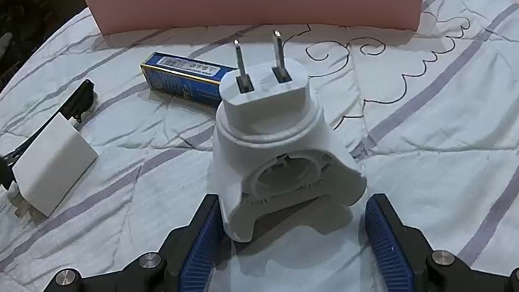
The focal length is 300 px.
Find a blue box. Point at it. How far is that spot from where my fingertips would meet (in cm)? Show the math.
Where the fingertips would meet: at (295, 208), depth: about 12.9 cm
Blue box: at (194, 80), depth: about 15.2 cm
Ahead = object depth - fingertip depth = 15.2 - 12.9 = 2.3 cm
Right of the fingertips: about -5.3 cm
Down from the fingertips: about -6.0 cm
Distance = sqrt(ahead^2 + right^2 + down^2) = sqrt(2.3^2 + (-5.3)^2 + (-6.0)^2) = 8.3 cm
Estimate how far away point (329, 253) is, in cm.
10.3
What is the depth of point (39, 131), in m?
0.155
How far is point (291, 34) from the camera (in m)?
0.196
